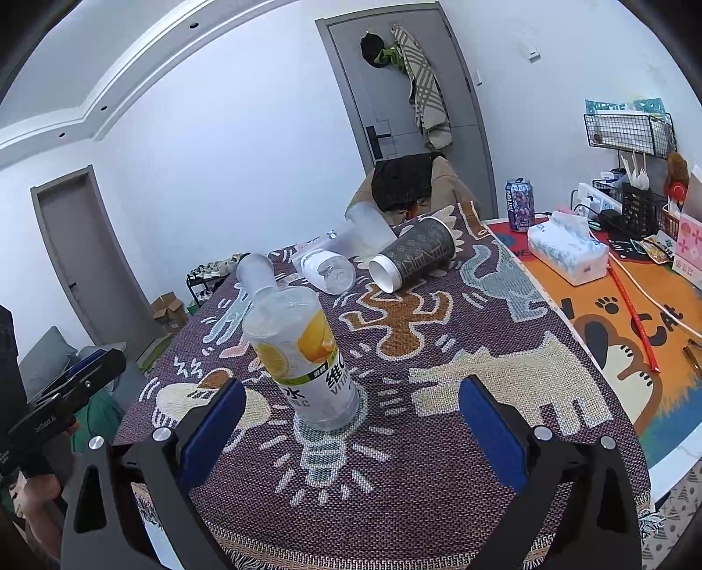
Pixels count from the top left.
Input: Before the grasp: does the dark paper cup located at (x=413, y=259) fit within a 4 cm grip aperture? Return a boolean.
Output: false
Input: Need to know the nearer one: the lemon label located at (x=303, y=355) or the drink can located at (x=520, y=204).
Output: the lemon label
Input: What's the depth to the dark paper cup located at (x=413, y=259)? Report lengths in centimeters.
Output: ~40.7 cm
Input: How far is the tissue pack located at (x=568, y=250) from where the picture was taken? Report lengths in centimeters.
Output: ~30.2 cm
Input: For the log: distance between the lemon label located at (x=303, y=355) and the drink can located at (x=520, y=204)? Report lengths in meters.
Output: ~0.547 m
